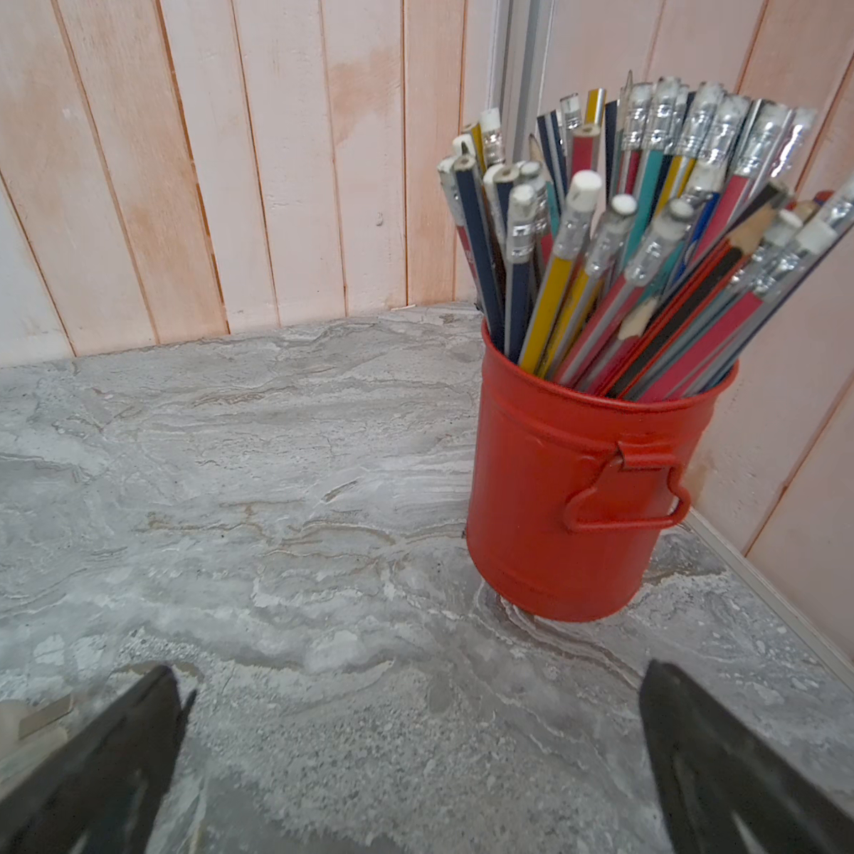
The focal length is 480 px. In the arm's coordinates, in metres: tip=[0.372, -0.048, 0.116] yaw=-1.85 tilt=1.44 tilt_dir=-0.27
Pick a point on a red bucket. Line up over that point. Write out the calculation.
Red bucket: pixel (568, 502)
Going straight down, the gripper lands: below the picture
Gap right in the picture ≈ 0.054 m
Gap up in the picture ≈ 0.083 m
Picture right, in the arm's axes = (cos(yaw), sin(yaw)) = (cos(-1.85), sin(-1.85)) = (-0.276, -0.961)
Picture up, in the arm's axes = (-sin(yaw), cos(yaw)) = (0.961, -0.276)
Move = gap right × picture right + gap up × picture up = 0.054 × (-0.276, -0.961) + 0.083 × (0.961, -0.276) = (0.065, -0.075) m
Goal = tip + move = (0.372, -0.048) + (0.065, -0.075) = (0.437, -0.123) m
Length of the move = √(0.065² + (-0.075)²) = 0.099 m
Lined up before the move (within 0.02 m)? 0.099 ≥ 0.02, so no
